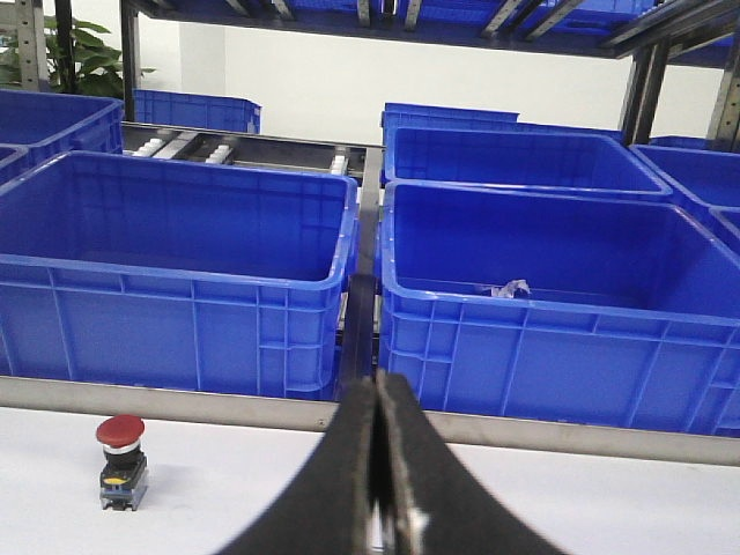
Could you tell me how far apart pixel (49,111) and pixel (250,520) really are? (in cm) approx. 93.8 centimetres
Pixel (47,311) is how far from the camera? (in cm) approx. 58.1 centimetres
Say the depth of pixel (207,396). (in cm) approx. 60.7 centimetres
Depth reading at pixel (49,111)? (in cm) approx. 109.7 centimetres
